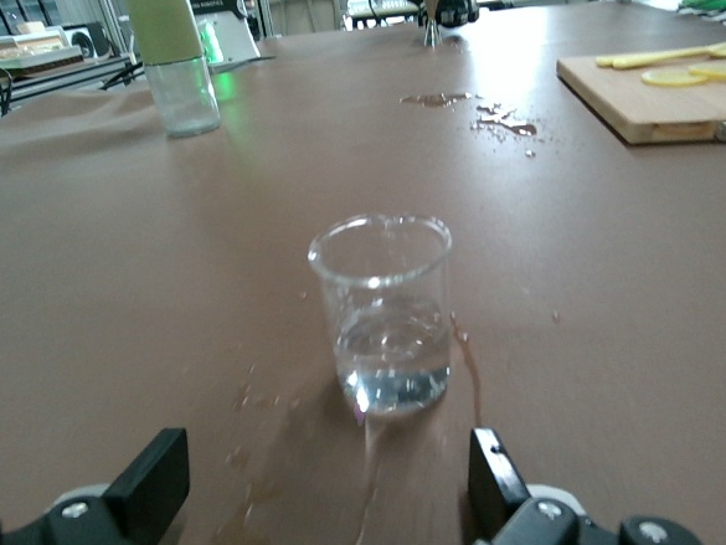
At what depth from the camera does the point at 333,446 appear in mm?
169

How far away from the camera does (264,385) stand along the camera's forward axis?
7.82 inches

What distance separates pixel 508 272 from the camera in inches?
9.77

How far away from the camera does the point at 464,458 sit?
6.25 inches

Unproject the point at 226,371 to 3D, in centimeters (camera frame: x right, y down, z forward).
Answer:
(-5.9, 4.3, 20.8)

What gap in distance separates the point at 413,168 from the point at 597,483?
0.965 ft

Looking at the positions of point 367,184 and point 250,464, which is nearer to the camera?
point 250,464

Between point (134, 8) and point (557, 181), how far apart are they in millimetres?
480

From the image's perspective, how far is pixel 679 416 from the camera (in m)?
0.162

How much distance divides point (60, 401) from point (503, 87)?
59.0cm

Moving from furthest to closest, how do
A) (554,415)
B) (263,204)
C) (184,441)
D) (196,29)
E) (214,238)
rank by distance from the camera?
(196,29), (263,204), (214,238), (554,415), (184,441)

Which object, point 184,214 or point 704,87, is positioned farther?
point 704,87

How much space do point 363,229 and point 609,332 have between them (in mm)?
113

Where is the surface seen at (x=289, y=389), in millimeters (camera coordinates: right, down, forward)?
(-30, 47, 195)

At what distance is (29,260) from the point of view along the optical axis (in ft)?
1.080

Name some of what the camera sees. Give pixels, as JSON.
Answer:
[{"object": "small clear glass", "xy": [385, 313]}]

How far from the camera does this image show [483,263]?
258mm

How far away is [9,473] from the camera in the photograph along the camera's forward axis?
0.175 meters
